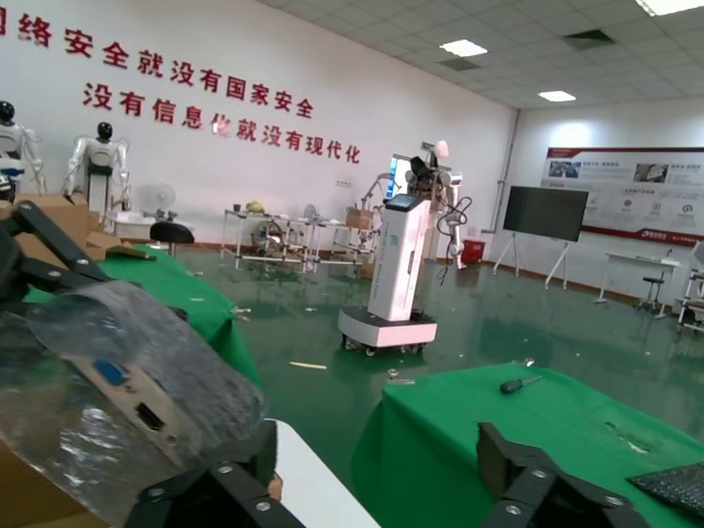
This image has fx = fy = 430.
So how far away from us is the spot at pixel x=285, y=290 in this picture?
4.68 m.
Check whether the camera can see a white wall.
Yes.
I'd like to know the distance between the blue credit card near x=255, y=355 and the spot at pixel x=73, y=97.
I'd need a view that shows the blue credit card, and this one doesn't.
